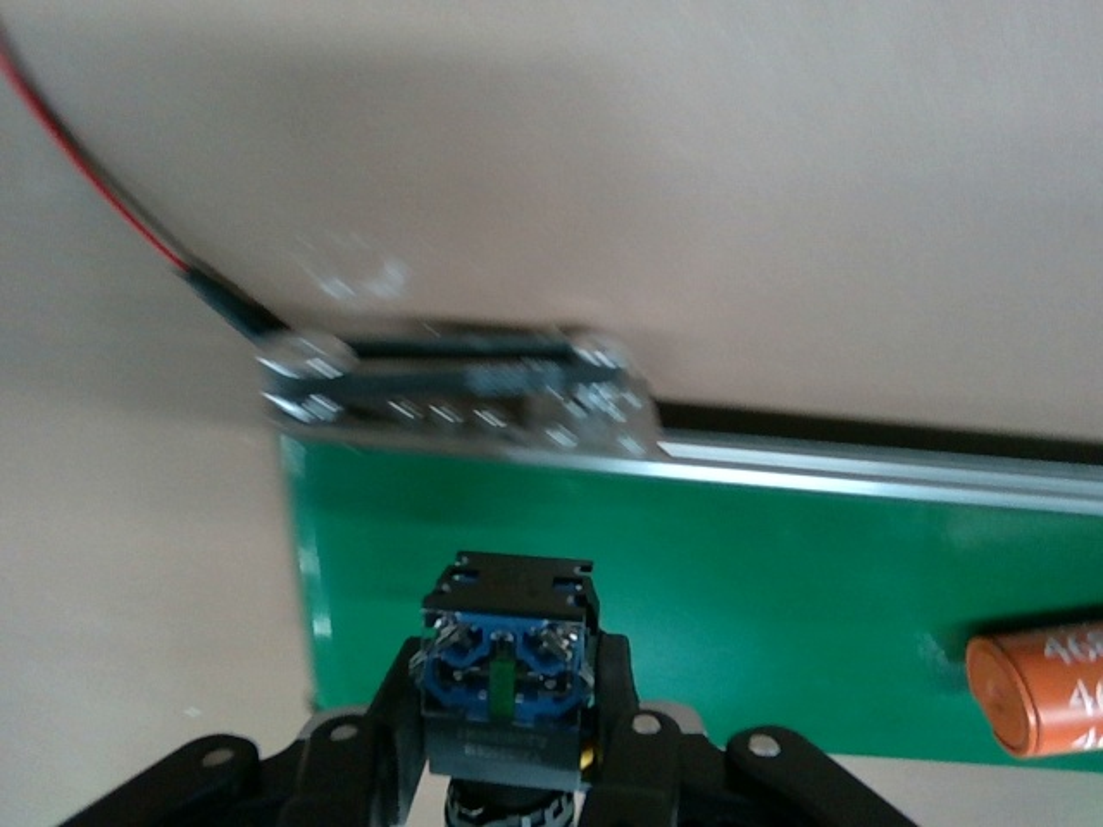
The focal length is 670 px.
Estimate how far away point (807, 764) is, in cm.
10.3
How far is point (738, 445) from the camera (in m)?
0.250
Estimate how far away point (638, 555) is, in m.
0.249
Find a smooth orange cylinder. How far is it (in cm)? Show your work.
Location: (1036, 681)
Edges: (1033, 630), (1044, 755)
Apparent size = √((1044 − 1033)² + (755 − 630)²) = 125 px
True size ≈ 4.7 cm
Distance = focal length × true size / apparent size = 670 × 4.7 / 125 = 25.2 cm
